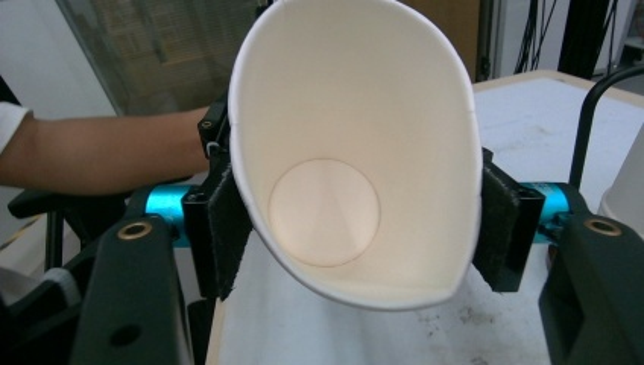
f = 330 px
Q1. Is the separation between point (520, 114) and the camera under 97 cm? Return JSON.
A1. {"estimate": true}

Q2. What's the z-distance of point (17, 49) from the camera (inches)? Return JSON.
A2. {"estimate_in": 70.6}

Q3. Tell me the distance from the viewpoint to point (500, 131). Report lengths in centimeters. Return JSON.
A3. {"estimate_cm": 42.0}

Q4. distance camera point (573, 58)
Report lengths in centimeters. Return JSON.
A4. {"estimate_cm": 125.6}

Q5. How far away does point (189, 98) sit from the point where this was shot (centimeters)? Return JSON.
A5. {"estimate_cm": 200.7}

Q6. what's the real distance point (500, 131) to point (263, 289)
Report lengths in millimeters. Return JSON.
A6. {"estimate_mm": 350}

